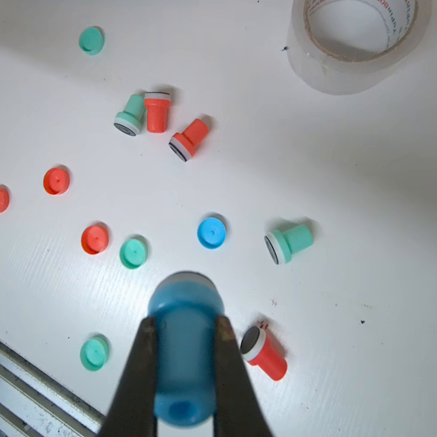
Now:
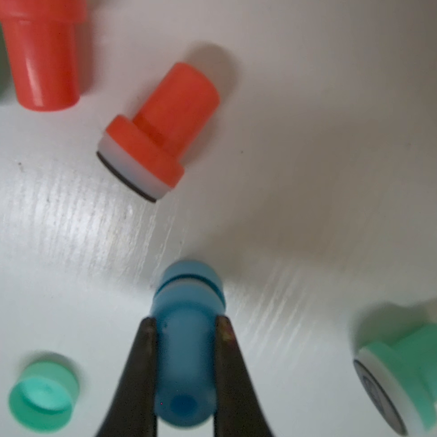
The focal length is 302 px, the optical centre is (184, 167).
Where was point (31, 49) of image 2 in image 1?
[153, 114]
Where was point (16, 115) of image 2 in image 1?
[143, 137]
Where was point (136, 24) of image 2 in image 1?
[183, 109]
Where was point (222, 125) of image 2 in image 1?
[210, 141]
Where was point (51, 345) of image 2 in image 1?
[140, 229]
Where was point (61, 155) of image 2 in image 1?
[155, 150]
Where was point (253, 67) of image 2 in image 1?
[221, 122]
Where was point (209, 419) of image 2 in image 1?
on the gripper
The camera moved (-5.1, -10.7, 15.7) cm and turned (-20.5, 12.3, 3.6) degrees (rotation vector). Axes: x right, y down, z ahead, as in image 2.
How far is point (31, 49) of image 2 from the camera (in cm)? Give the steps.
In image 1: (153, 114)
Lens distortion: small, but non-square pixels can throw off triangulation
Depth by eye ≈ 7.8 cm
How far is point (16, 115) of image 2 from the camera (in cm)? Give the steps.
In image 1: (143, 137)
Lens distortion: small
Corrected for the turn = (143, 137) rotated by (20.5, -12.3, -3.6) degrees = (59, 18)
Shift in y = 18 - 115 = -97 px
Pixels from centre = 18 - 167 = -149 px
Depth = (focal length × move down - pixels from centre × move ahead) / shift = (302 × (-10.7) - (-149) × 15.7) / (-97) = (-3231.4 - (-2339.3)) / (-97) = -892.1 / (-97) = 9.2 cm
